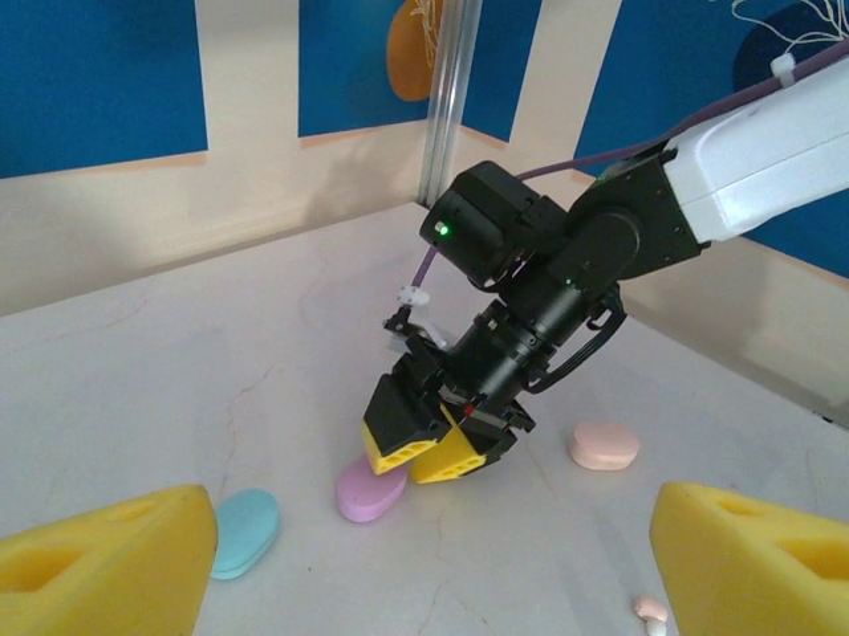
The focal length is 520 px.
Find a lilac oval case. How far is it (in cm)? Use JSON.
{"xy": [366, 493], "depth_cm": 37.5}
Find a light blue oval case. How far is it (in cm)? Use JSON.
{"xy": [248, 516], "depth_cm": 34.8}
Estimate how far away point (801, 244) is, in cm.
58.7
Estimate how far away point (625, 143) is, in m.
0.69
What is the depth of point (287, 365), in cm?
51.0
